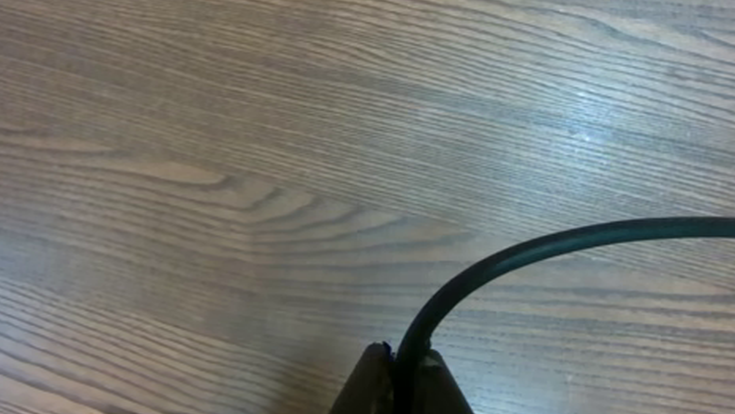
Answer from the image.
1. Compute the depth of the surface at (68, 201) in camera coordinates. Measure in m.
0.414 m.
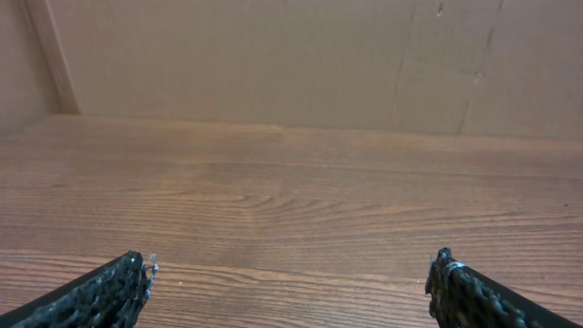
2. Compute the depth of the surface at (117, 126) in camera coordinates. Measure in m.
0.600 m.
